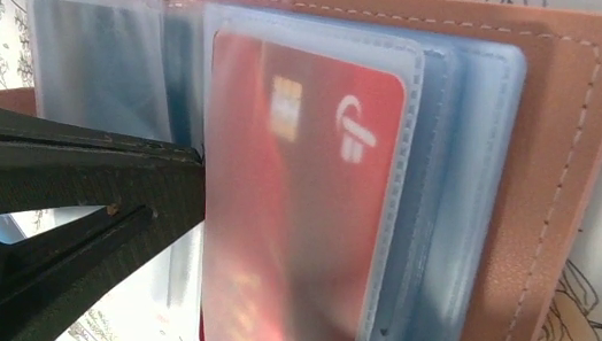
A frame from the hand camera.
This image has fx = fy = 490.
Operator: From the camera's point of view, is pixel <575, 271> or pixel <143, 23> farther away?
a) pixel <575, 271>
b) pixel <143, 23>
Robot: b
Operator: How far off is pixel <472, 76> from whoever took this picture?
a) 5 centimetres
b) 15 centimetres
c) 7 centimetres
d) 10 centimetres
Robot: c
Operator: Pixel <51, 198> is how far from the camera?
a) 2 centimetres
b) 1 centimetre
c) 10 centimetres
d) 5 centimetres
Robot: c
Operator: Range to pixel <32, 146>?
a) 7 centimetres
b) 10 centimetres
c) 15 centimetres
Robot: b
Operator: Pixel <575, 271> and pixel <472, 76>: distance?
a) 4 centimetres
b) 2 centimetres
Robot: a
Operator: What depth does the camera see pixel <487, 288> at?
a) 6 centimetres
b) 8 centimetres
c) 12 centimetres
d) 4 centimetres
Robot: b
